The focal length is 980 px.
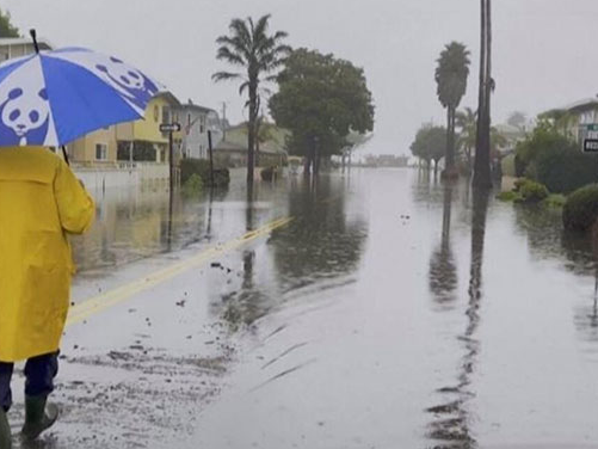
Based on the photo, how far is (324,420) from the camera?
20.0 ft

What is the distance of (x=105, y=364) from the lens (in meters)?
7.31

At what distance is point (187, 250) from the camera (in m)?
15.5

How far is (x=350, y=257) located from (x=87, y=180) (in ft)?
77.4

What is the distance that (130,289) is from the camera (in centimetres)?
1108

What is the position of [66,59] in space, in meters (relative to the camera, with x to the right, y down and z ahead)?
(-1.24, -0.88, 5.16)

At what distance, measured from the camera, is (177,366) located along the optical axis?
24.3ft

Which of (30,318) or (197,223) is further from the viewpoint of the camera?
(197,223)

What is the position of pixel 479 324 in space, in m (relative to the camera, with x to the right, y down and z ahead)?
(1.74, 0.96, 9.57)

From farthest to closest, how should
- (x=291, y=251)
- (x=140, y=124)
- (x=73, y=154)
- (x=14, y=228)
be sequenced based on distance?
1. (x=140, y=124)
2. (x=73, y=154)
3. (x=291, y=251)
4. (x=14, y=228)

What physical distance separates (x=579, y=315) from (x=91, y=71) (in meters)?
6.72

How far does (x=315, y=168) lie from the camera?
7752 cm

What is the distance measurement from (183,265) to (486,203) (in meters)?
21.8

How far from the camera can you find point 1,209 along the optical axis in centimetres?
478

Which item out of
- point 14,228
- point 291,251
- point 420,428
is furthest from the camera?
point 291,251

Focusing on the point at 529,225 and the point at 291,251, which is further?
the point at 529,225

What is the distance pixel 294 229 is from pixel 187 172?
97.9 feet

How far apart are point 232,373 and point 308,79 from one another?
71373 millimetres

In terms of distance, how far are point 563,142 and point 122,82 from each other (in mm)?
34999

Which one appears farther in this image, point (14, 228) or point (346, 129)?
point (346, 129)

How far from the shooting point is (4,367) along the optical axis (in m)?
4.83

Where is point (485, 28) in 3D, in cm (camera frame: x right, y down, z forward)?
(952, -1006, 5096)

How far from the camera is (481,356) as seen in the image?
8.10 metres
